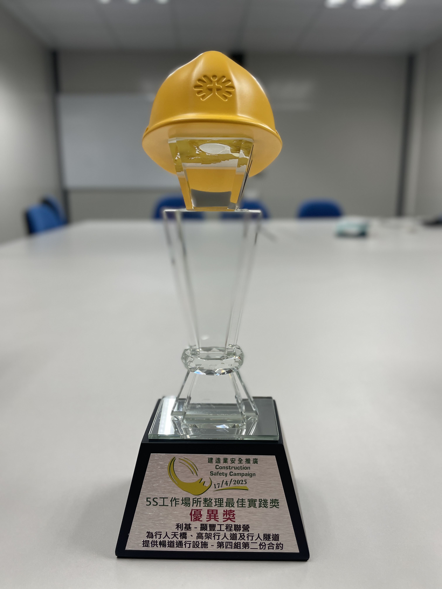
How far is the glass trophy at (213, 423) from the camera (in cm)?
30.4
